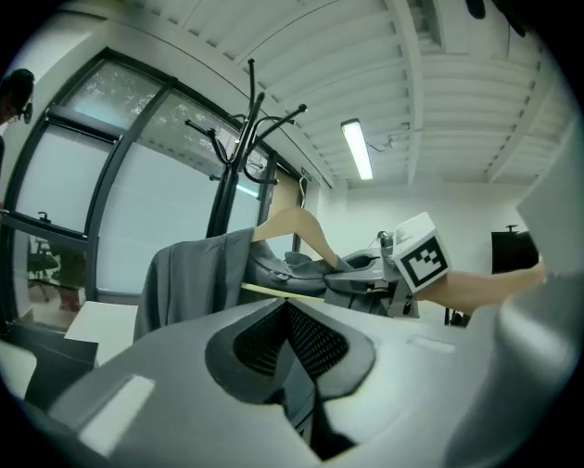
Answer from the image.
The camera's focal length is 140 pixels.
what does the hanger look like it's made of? It looks like it's made of light-coloured wood.
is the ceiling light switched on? yes, it's lit
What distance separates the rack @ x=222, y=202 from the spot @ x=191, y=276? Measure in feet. 0.7 ft
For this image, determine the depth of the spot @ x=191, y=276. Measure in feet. 0.6 ft
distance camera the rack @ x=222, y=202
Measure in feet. 1.0 ft
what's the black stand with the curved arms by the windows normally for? hanging coats and hats
